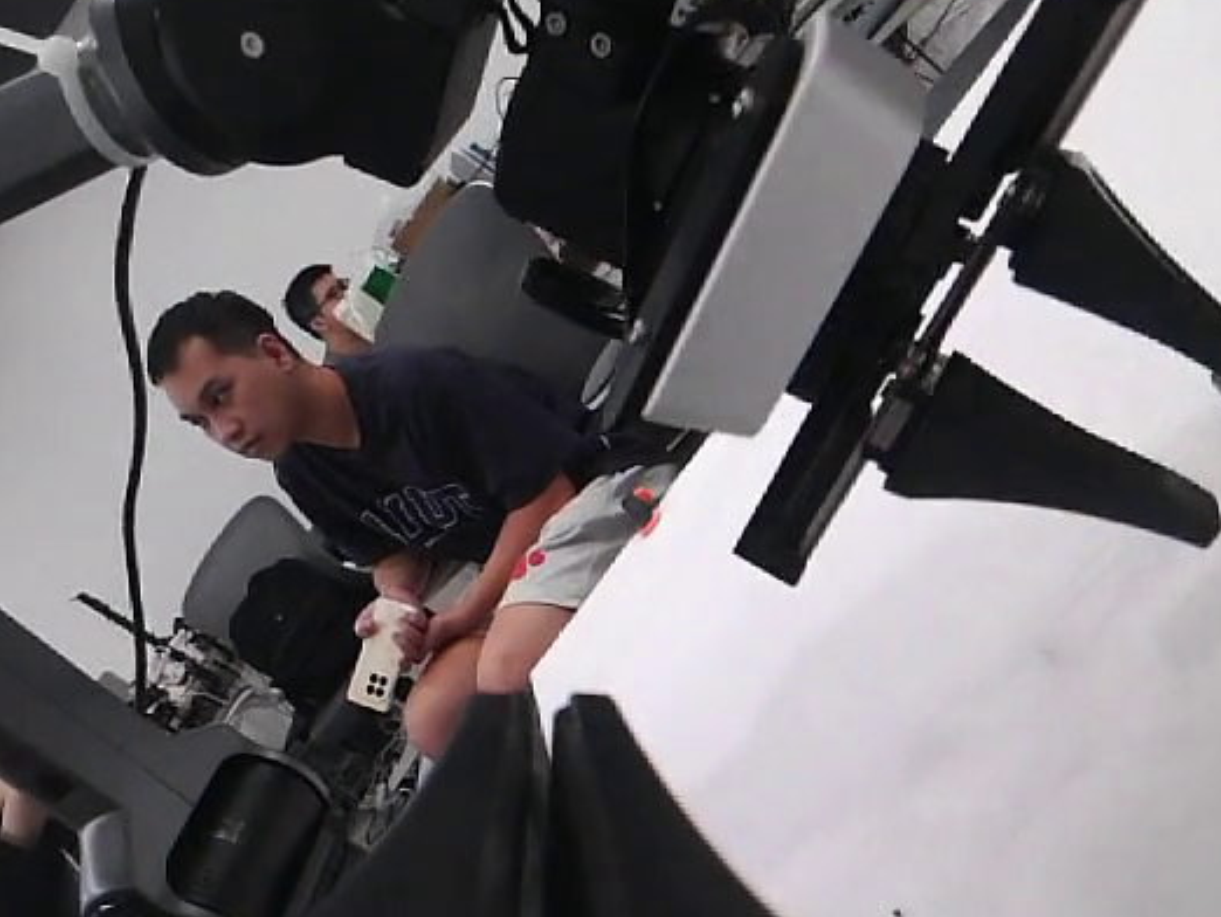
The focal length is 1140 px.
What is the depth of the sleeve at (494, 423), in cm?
185.1
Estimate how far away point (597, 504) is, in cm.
165.7
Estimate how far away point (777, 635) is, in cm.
50.5
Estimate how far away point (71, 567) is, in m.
3.672
